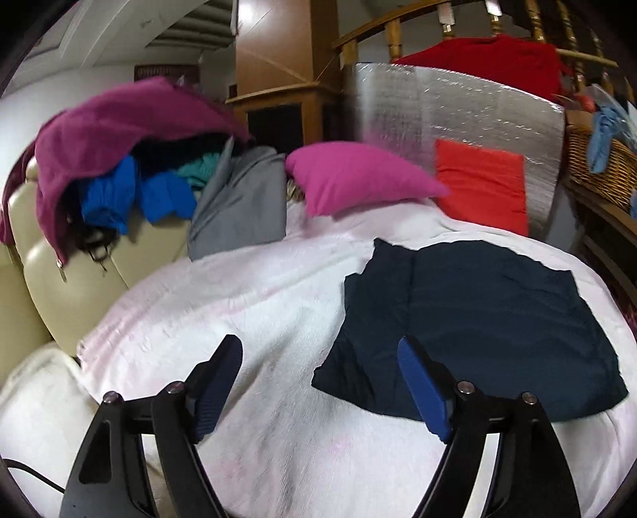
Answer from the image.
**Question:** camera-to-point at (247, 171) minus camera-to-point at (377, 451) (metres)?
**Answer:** The extra depth of the point at (247, 171) over the point at (377, 451) is 0.471 meters.

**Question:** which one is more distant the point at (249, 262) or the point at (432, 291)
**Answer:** Between the point at (249, 262) and the point at (432, 291), the greater distance from the camera belongs to the point at (249, 262).

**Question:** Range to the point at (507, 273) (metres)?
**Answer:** The image puts the point at (507, 273) at a depth of 0.291 meters.

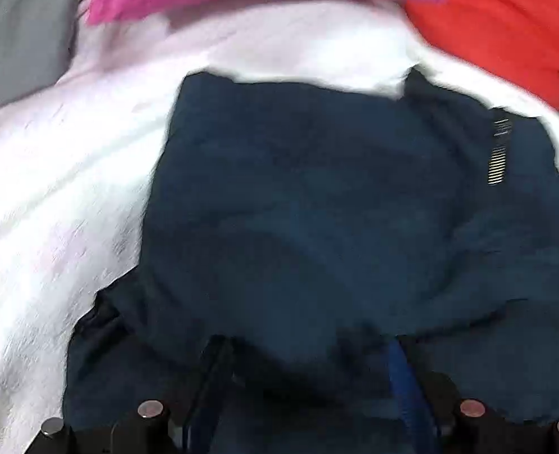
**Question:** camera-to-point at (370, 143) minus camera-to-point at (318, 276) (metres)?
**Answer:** The extra depth of the point at (370, 143) over the point at (318, 276) is 0.088 meters.

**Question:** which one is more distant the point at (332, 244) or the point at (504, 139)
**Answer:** Between the point at (332, 244) and the point at (504, 139), the greater distance from the camera belongs to the point at (504, 139).

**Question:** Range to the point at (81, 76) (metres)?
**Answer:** The image puts the point at (81, 76) at a depth of 0.302 meters.

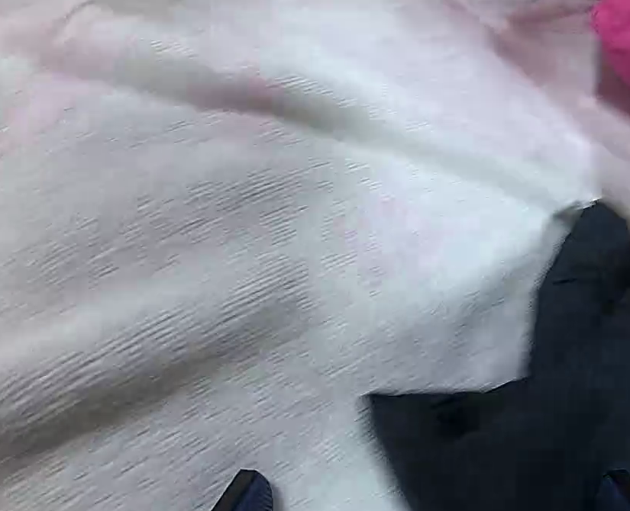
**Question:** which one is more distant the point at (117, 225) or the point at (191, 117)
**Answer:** Between the point at (117, 225) and the point at (191, 117), the greater distance from the camera belongs to the point at (191, 117).

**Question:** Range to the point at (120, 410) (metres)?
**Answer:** The image puts the point at (120, 410) at a depth of 0.097 meters.

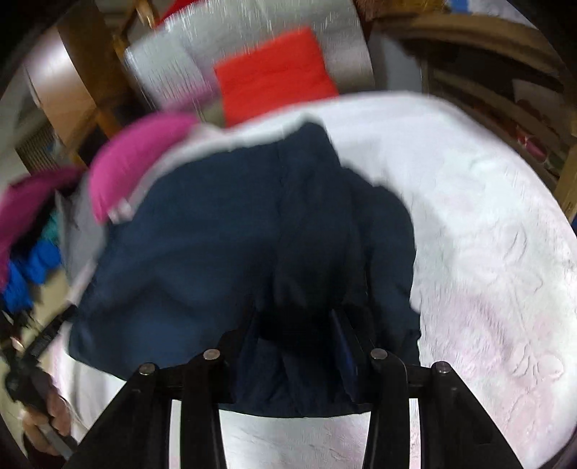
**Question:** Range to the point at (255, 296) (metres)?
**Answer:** The image puts the point at (255, 296) at a depth of 0.137 meters.

